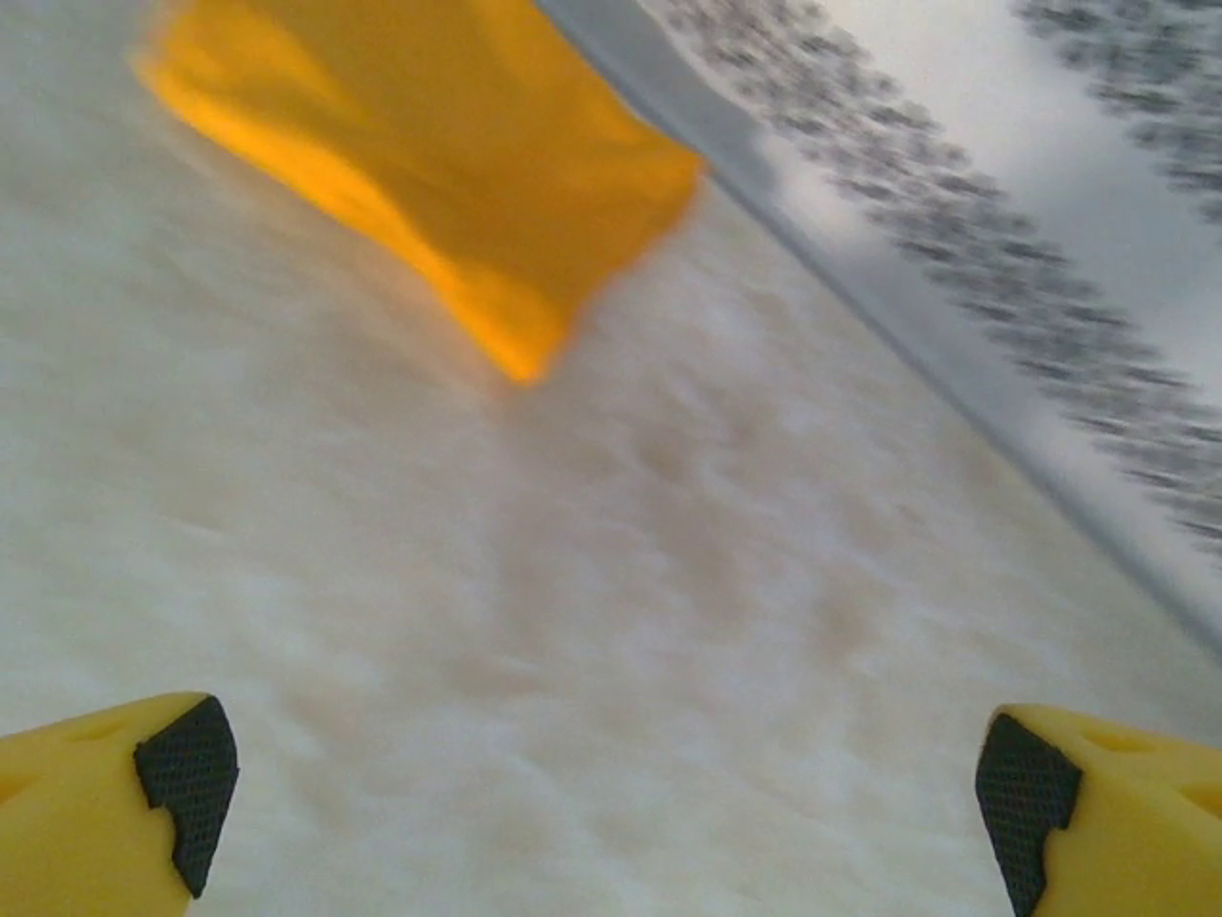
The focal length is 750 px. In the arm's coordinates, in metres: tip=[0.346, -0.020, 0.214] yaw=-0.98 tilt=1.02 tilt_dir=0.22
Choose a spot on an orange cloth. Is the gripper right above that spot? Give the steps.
Orange cloth: at (443, 125)
Going straight down, the gripper lands at: (299, 795)
Gap right in the picture: about 0.004 m
Gap up in the picture: about 0.278 m
Picture right, in the arm's axes = (cos(yaw), sin(yaw)) = (cos(-0.98), sin(-0.98)) = (0.557, -0.830)
Picture up, in the arm's axes = (-sin(yaw), cos(yaw)) = (0.830, 0.557)
Move = gap right * picture right + gap up * picture up = 0.004 * (0.557, -0.830) + 0.278 * (0.830, 0.557) = (0.233, 0.152) m
Target = tip + move = (0.346, -0.020) + (0.233, 0.152) = (0.579, 0.132) m
Length of the move = sqrt(0.233^2 + 0.152^2) = 0.278 m
Lined up (within 0.02 m)? 0.278 >= 0.02, so no
